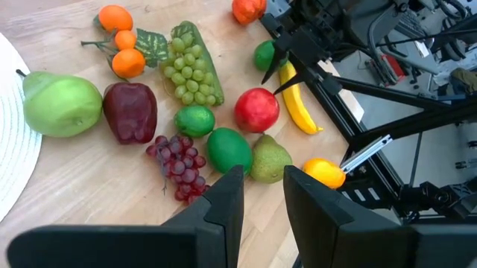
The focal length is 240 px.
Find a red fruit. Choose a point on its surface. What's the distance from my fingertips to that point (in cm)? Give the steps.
Where the fingertips would meet: pixel (262, 178), depth ≈ 11.0 cm
Red fruit: pixel (257, 108), depth ≈ 40.4 cm
Ahead = object depth − fingertip depth = 40.4 − 11.0 = 29.4 cm
Right of the fingertips ≈ 1.8 cm
Down from the fingertips ≈ -6.6 cm
Total distance = √(ahead² + right² + down²) = √(29.4² + 1.8² + (-6.6)²) = 30.2 cm
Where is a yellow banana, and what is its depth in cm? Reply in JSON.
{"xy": [292, 97], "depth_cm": 54.0}
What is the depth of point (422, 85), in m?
3.913
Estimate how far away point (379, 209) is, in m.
0.737
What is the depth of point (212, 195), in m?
0.075
